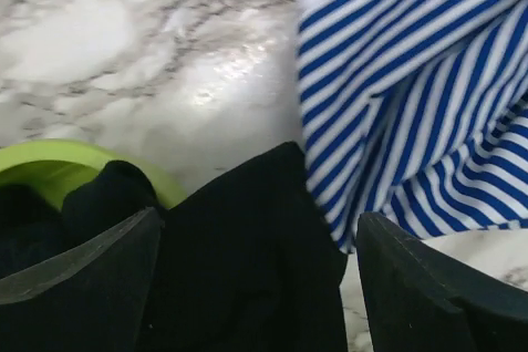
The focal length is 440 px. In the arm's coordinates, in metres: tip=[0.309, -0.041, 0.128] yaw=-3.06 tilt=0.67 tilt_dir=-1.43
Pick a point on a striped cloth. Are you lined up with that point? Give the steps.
Striped cloth: pixel (464, 55)
Going straight down, the gripper lands at: (271, 184)
Gap right in the image: about 0.092 m
Gap up in the image: about 0.060 m
Image right, in the arm's axes = (cos(yaw), sin(yaw)) = (cos(-3.06), sin(-3.06)) = (-0.997, -0.082)
Image up, in the arm's axes = (-sin(yaw), cos(yaw)) = (0.082, -0.997)
Move = gap right * image right + gap up * image up = 0.092 * (-0.997, -0.082) + 0.060 * (0.082, -0.997) = (-0.087, -0.067) m
New position = tip + move = (0.309, -0.041) + (-0.087, -0.067) = (0.222, -0.108) m
Length of the move = sqrt((-0.087)^2 + (-0.067)^2) = 0.110 m
Lined up (within 0.02 m)? 0.110 >= 0.02, so no
